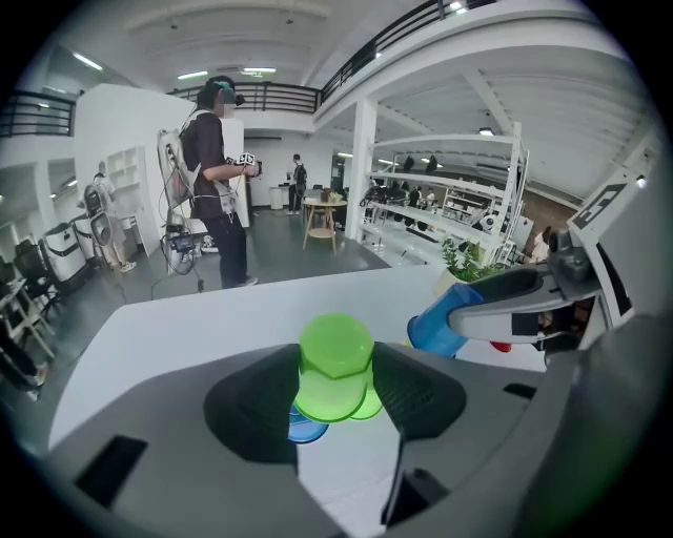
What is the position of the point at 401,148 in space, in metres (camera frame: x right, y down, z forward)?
(1.000, -1.716, 1.950)

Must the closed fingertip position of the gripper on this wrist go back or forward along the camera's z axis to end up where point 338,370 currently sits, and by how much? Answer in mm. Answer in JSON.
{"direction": "back", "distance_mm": 34}

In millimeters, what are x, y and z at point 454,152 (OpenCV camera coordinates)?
(1522, -1405, 1468)

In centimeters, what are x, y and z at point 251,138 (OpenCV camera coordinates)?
(-240.4, -373.8, 367.1)

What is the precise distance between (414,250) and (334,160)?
5184 millimetres

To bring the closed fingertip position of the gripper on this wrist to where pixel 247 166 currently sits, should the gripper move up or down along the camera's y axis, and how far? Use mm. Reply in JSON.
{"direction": "up", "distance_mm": 679}

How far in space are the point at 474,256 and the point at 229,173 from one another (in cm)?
118.7

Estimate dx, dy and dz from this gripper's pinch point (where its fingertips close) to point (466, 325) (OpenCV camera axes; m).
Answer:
(0.105, -0.002, -0.003)

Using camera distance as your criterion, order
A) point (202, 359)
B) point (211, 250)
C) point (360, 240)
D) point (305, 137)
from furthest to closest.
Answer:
point (305, 137) > point (360, 240) > point (211, 250) > point (202, 359)

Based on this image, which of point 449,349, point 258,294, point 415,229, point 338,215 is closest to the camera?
point 449,349

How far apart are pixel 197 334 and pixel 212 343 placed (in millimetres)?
44

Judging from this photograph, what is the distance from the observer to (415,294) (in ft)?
1.304

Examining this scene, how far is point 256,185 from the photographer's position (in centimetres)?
467.4

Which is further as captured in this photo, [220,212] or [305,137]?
[305,137]

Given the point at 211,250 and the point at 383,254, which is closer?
the point at 211,250

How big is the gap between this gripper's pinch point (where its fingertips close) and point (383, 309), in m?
0.261

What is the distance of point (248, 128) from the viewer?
10.182ft

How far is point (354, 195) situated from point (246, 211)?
2.090 meters

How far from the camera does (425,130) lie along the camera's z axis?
9.640ft

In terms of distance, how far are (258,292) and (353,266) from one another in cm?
179.6

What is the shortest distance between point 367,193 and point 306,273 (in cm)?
164.9

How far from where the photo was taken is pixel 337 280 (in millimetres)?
435

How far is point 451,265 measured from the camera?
0.365 meters

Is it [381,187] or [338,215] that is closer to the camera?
[381,187]

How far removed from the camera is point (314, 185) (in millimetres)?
5387

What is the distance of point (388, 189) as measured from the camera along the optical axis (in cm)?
218.6

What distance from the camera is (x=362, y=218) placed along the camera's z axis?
2.848 meters
